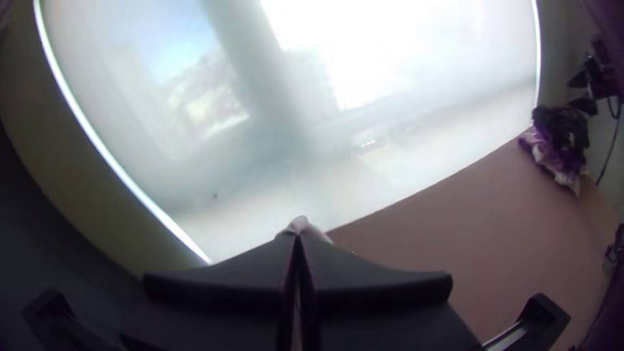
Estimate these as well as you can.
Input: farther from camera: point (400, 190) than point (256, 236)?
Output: Nope
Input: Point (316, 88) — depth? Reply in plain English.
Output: The estimated depth of point (316, 88) from the camera is 54.0 cm.
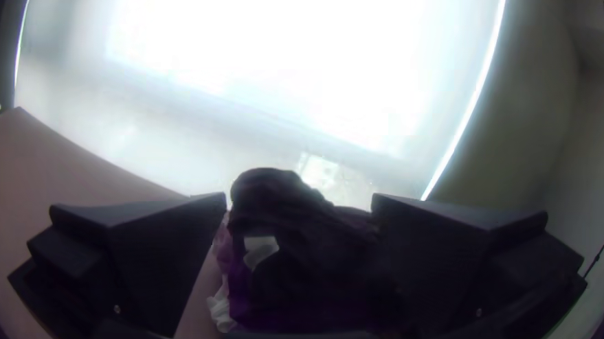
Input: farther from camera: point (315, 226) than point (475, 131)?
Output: Nope
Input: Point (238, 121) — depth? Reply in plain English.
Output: The estimated depth of point (238, 121) from the camera is 59.5 cm.
